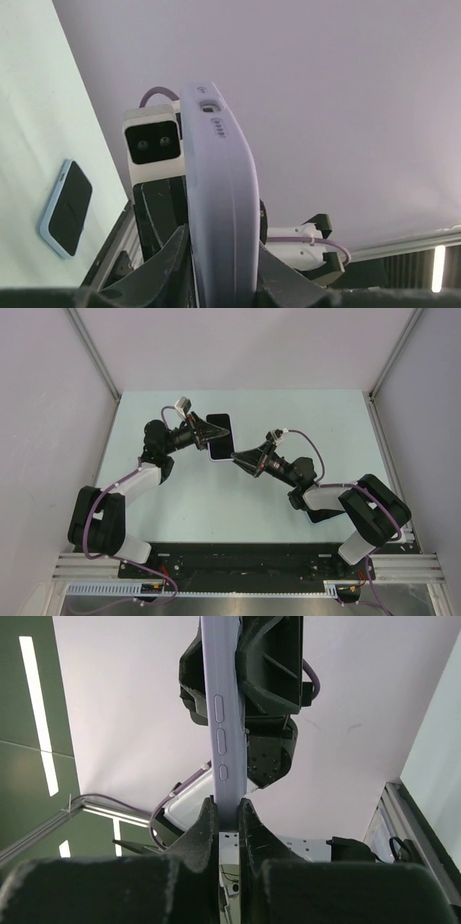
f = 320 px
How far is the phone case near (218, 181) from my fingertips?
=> The fingertips are 8cm from the phone case near (218, 181).
